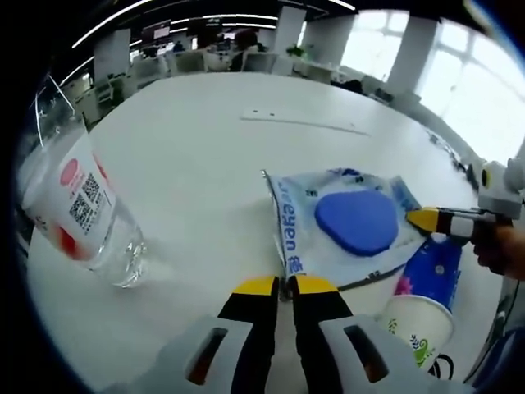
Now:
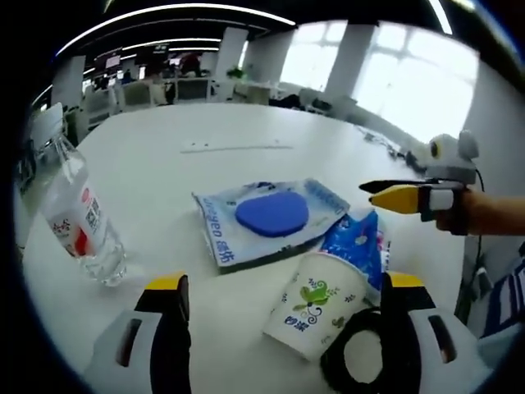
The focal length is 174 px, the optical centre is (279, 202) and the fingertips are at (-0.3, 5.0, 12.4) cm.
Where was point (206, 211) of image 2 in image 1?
[280, 203]
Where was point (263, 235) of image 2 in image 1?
[348, 252]
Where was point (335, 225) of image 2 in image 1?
[419, 250]
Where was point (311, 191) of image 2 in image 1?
[398, 198]
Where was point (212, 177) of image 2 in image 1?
[281, 154]
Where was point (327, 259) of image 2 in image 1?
[433, 311]
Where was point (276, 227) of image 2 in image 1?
[363, 242]
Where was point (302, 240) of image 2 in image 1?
[391, 267]
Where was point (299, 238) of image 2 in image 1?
[388, 263]
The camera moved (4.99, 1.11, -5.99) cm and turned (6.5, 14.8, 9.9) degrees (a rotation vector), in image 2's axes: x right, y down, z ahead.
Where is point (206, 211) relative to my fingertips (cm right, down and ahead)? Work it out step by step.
Same point in image 1: (280, 203)
Lens distortion: too large to triangulate
Depth ≈ 19.3 cm
Right of the camera ≈ -8.6 cm
Down from the camera ≈ 1.0 cm
From the fingertips = (right, down, depth) - fingertips = (-8.6, 1.0, 19.3) - (-0.3, 5.0, 12.4) = (-8.3, -4.0, 6.9) cm
Would closing now pinch that exact spot? no
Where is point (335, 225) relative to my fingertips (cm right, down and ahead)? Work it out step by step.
Same point in image 1: (419, 250)
Lens distortion: too large to triangulate
Depth ≈ 25.2 cm
Right of the camera ≈ 8.4 cm
Down from the camera ≈ 3.4 cm
From the fingertips = (right, down, depth) - fingertips = (8.4, 3.4, 25.2) - (-0.3, 5.0, 12.4) = (8.7, -1.6, 12.8) cm
Would closing now pinch that exact spot? no
